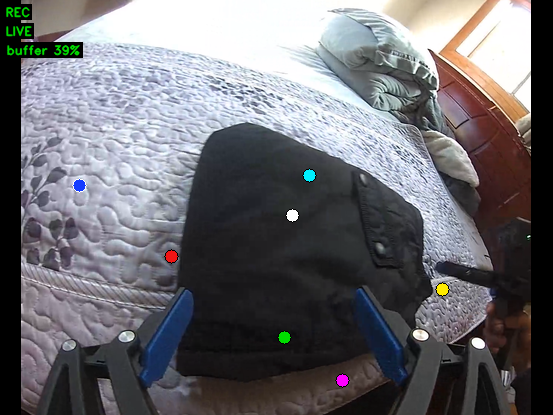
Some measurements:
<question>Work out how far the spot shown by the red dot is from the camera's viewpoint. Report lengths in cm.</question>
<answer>19.4</answer>
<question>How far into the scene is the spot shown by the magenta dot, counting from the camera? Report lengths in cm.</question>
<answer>19.4</answer>
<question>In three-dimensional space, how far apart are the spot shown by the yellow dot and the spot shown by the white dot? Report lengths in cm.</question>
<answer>45.3</answer>
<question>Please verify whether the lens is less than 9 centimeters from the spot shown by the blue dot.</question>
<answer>No</answer>
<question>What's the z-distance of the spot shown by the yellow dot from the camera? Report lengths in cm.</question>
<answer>38.8</answer>
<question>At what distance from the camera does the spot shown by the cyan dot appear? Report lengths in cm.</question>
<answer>21.4</answer>
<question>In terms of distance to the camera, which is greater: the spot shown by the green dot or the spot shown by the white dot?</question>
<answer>spot shown by the white dot</answer>
